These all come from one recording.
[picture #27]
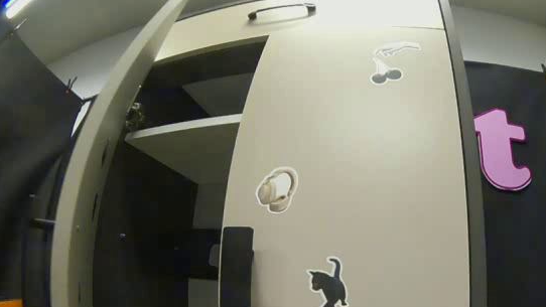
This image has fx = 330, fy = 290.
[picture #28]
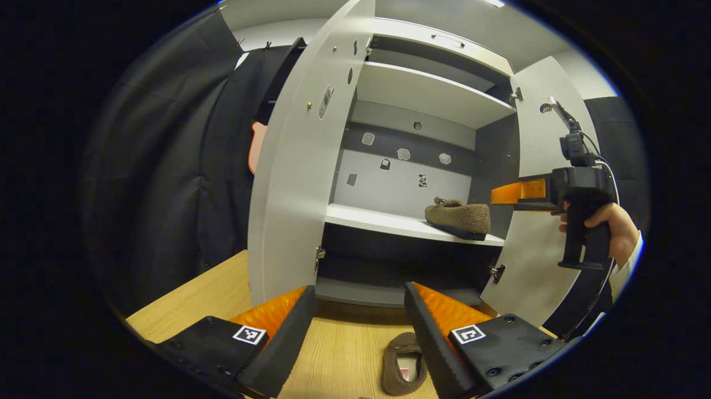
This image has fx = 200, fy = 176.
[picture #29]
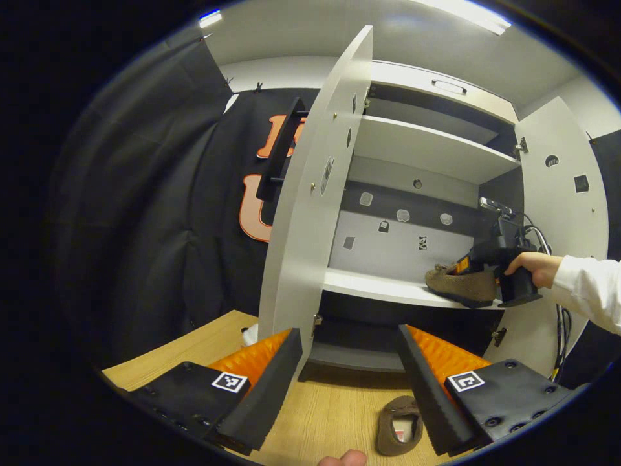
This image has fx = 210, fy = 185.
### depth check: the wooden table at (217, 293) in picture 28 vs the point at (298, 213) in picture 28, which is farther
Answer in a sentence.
That's the wooden table at (217, 293) in picture 28.

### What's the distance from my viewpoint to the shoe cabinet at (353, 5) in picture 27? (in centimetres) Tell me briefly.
Roughly 49.1cm from the viewpoint.

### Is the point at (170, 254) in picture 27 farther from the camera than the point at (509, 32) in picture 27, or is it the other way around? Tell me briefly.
Looks like the point at (509, 32) in picture 27.

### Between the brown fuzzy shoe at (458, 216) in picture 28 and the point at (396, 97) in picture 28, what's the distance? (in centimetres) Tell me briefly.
Approximately 46.0cm.

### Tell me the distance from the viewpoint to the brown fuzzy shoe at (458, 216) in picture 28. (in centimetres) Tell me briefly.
Approximately 36.7cm.

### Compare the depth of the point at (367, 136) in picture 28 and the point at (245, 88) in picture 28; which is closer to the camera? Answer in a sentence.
Pretty sure it's the point at (367, 136) in picture 28.

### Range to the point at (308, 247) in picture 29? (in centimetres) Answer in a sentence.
It's 21.7cm away.

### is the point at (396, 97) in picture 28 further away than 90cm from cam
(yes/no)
No

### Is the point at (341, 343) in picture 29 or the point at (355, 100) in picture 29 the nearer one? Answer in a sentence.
That would be the point at (355, 100) in picture 29.

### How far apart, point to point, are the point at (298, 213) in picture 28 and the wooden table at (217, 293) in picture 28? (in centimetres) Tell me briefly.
Just about 53.9cm.

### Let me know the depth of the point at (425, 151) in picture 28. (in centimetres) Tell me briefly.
Roughly 60.1cm from the viewpoint.

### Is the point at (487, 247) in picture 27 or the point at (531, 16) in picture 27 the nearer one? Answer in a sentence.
The point at (487, 247) in picture 27 sits closer.

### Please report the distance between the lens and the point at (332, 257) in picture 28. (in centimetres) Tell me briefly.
57.3cm from the camera.

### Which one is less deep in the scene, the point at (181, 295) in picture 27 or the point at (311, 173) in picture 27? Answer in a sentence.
The point at (311, 173) in picture 27 is closest.

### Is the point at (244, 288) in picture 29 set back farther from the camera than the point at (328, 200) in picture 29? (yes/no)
Yes

